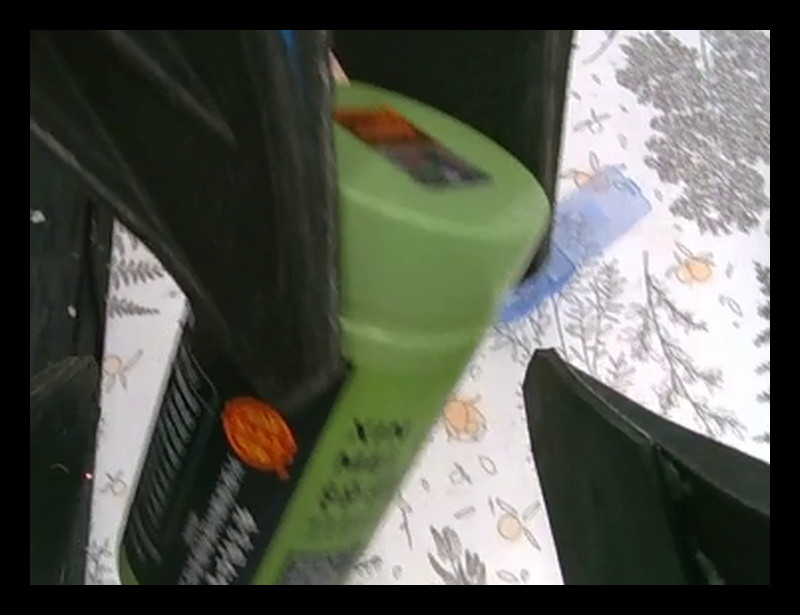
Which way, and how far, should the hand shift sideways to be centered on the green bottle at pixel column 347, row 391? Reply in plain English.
About 0.6 centimeters right, I think.
